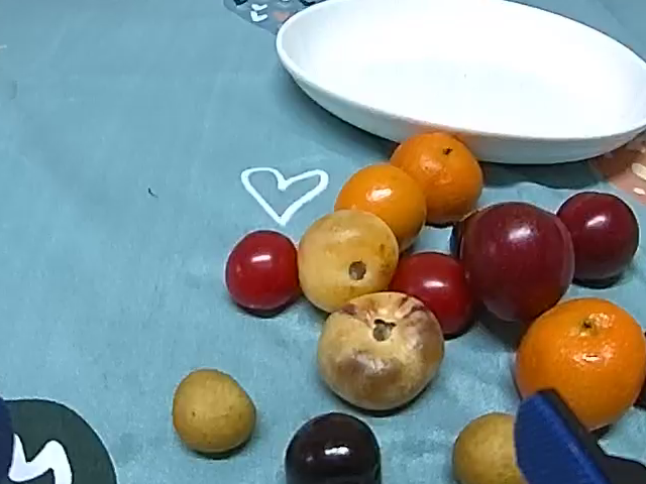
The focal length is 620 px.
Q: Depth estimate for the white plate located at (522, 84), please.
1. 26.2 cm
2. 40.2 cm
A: 2
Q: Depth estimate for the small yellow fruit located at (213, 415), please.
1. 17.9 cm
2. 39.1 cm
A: 1
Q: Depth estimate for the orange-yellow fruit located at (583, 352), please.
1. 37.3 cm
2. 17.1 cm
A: 2
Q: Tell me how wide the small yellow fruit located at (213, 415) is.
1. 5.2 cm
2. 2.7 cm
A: 2
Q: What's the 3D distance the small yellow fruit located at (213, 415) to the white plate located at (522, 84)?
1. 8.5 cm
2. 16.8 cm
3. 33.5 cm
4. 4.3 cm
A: 3
